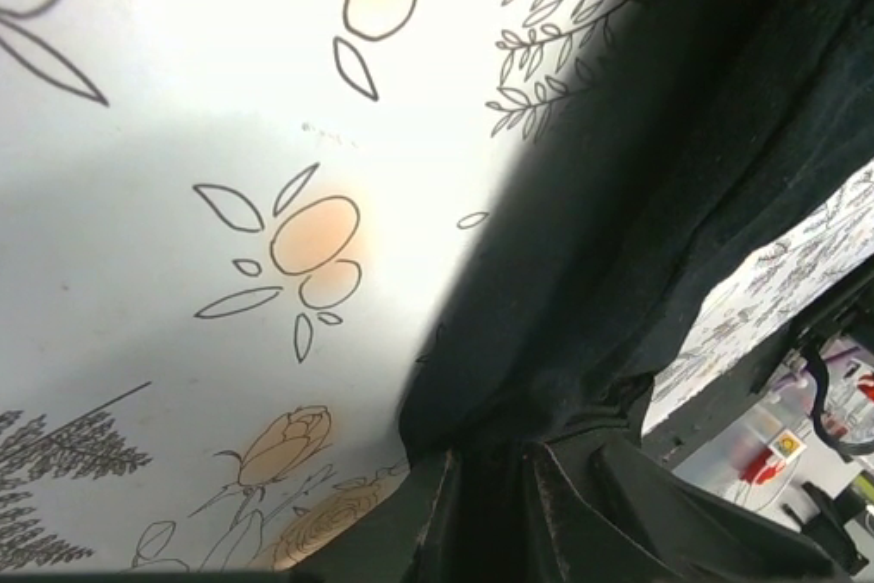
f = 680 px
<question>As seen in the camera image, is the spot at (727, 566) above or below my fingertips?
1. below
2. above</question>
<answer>1. below</answer>
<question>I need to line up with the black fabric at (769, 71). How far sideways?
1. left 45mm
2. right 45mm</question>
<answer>2. right 45mm</answer>
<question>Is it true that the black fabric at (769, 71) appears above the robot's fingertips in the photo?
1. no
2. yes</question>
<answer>2. yes</answer>
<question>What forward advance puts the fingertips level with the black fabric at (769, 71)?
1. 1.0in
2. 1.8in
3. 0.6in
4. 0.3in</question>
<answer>1. 1.0in</answer>
